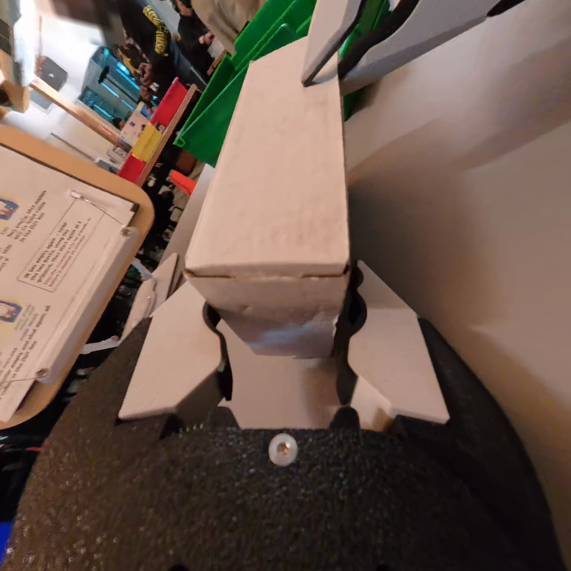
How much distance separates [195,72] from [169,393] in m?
2.812

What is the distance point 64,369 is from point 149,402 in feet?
1.122

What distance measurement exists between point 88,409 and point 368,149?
0.258m

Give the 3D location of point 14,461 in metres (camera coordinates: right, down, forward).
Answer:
(-1.484, 0.962, 1.313)

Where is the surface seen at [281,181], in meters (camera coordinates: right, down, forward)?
(-0.001, -0.037, 0.084)

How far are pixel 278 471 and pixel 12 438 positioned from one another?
82.3 cm

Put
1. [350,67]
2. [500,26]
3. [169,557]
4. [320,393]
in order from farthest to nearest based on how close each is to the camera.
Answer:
[500,26]
[320,393]
[350,67]
[169,557]

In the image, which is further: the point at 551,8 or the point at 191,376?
the point at 551,8

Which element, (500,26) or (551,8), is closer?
(551,8)

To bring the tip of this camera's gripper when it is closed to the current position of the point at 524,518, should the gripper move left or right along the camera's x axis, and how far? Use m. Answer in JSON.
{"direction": "right", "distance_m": 0.044}

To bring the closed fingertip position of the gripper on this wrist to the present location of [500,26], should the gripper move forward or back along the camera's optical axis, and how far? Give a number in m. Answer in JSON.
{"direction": "forward", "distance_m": 0.024}

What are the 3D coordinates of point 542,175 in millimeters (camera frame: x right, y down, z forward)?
(130, -56, 121)

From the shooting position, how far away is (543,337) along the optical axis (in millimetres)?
98

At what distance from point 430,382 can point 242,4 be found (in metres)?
2.130

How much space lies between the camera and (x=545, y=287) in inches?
4.07

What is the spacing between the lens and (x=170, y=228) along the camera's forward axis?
7.786 feet

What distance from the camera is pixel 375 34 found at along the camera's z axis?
9.2 cm

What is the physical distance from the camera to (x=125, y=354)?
7.5 cm

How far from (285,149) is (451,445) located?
0.103 meters

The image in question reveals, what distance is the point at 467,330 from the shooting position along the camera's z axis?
116mm

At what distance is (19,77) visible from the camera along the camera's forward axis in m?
3.969

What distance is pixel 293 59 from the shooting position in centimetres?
12.3

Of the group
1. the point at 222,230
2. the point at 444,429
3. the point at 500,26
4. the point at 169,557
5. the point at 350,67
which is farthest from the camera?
the point at 500,26

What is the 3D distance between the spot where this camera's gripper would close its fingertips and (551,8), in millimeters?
238

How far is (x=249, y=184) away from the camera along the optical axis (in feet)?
0.281

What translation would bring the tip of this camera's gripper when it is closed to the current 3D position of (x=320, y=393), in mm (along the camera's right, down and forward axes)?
(23, 83, 1)

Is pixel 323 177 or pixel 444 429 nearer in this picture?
pixel 444 429
